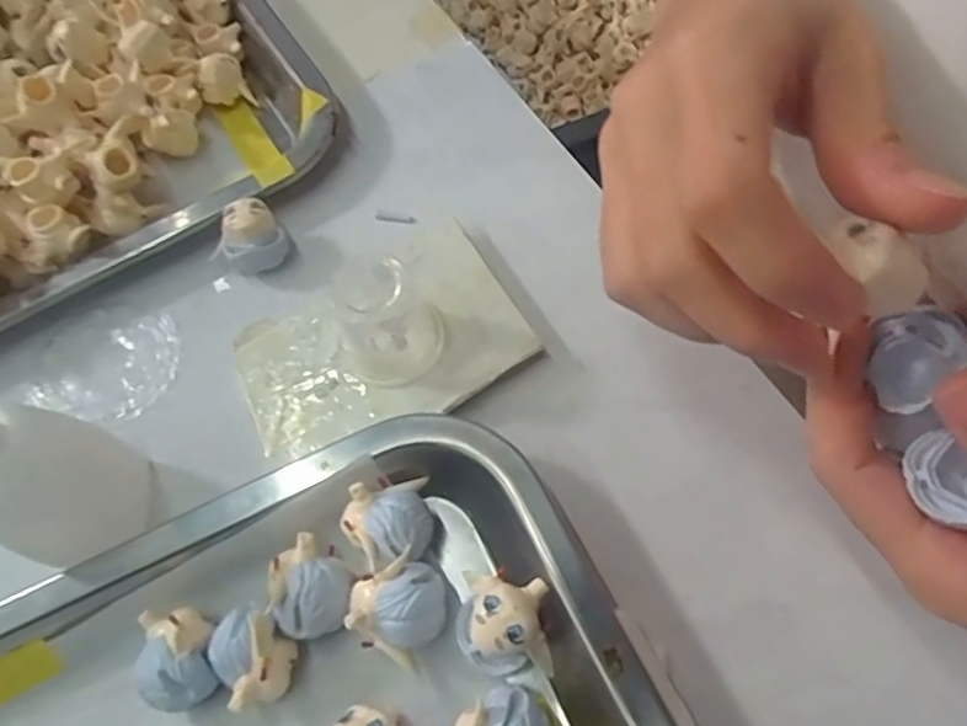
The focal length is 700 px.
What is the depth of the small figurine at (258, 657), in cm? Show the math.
Edge pixels: (236, 607), (273, 702)
Actual span ~ 3.0 cm
Apparent span = sqrt((273 - 236)**2 + (702 - 607)**2) = 102 px
Depth = focal length * actual span / apparent span = 700 * 3.0 / 102 = 20.6 cm
